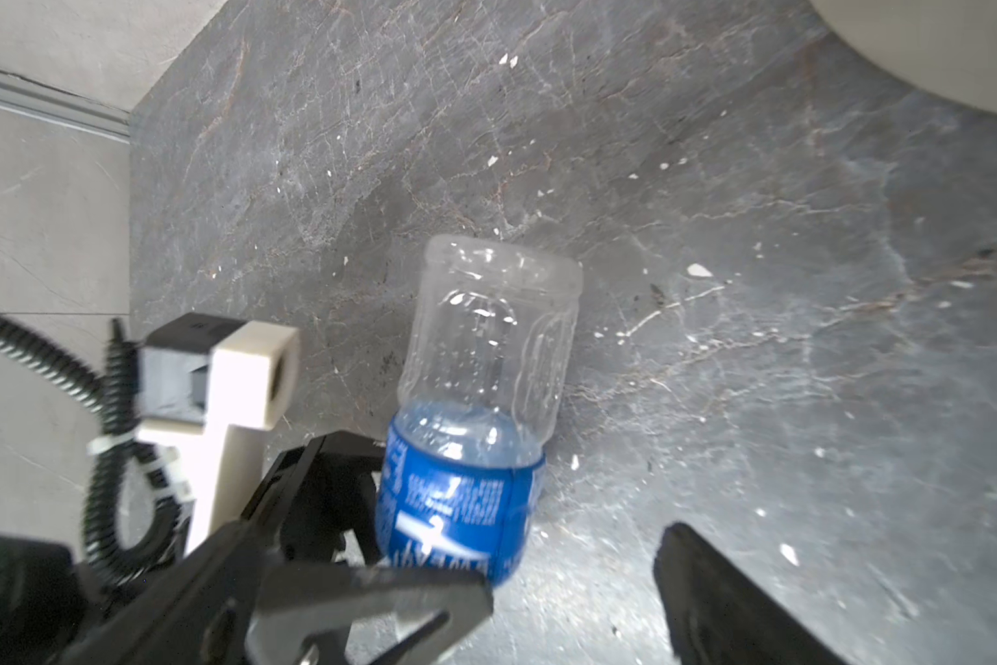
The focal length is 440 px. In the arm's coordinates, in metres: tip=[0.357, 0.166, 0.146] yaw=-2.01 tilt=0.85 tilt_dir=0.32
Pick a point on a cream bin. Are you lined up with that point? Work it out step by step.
Cream bin: pixel (973, 3)
Going straight down, the gripper lands at: (631, 435)
Offset right in the picture ~ 0.112 m
Offset up in the picture ~ 0.137 m
Picture right, in the arm's axes = (cos(yaw), sin(yaw)) = (cos(-2.01), sin(-2.01)) = (-0.425, -0.905)
Picture up, in the arm's axes = (-sin(yaw), cos(yaw)) = (0.905, -0.425)
Move = offset right * picture right + offset up * picture up = 0.112 * (-0.425, -0.905) + 0.137 * (0.905, -0.425) = (0.076, -0.160) m
Target = tip + move = (0.357, 0.166) + (0.076, -0.160) = (0.433, 0.006) m
Length of the move = sqrt(0.076**2 + (-0.160)**2) = 0.177 m
Lined up (within 0.02 m)? 0.177 >= 0.02, so no
